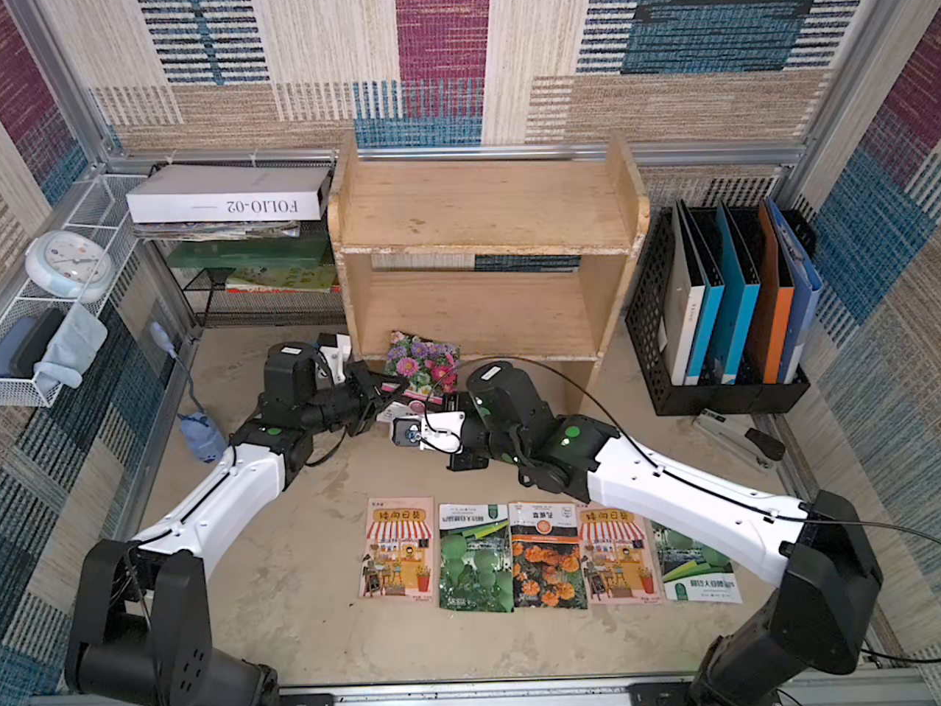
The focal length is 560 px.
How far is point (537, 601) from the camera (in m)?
0.84
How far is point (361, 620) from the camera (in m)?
0.84
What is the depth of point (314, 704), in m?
0.77
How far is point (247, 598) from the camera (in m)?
0.85
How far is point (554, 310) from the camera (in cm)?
94.2
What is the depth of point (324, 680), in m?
0.79
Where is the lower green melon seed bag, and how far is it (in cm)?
(476, 575), 87.4 cm
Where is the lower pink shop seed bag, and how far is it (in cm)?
(397, 559), 89.3 cm
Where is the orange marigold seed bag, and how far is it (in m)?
(547, 570), 0.877 m
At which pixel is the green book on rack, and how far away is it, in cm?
(255, 261), 95.3 cm
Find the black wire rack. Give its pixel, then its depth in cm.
(282, 271), 103.9 cm
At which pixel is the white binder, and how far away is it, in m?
(685, 305), 0.866 m
